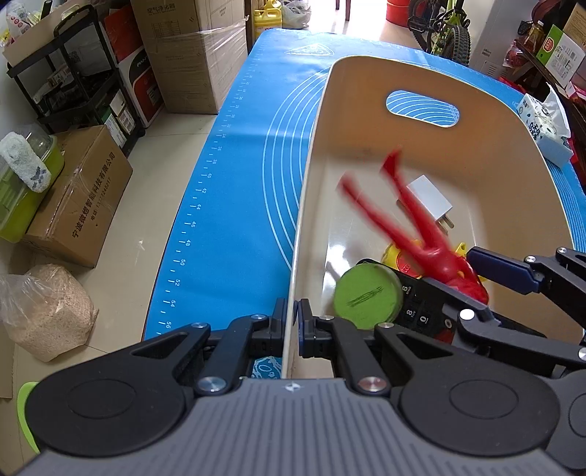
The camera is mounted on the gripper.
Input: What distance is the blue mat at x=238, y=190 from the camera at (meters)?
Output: Estimated at 0.269 m.
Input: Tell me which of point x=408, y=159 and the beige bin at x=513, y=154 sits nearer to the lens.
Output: I'd say the beige bin at x=513, y=154.
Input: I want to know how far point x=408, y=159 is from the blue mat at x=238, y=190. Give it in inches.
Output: Close to 7.5 in.
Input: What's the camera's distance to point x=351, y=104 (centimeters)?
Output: I'd say 23.7 cm.
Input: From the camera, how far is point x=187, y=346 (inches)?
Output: Close to 2.9 in.
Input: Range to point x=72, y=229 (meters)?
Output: Roughly 0.573 m from the viewpoint.
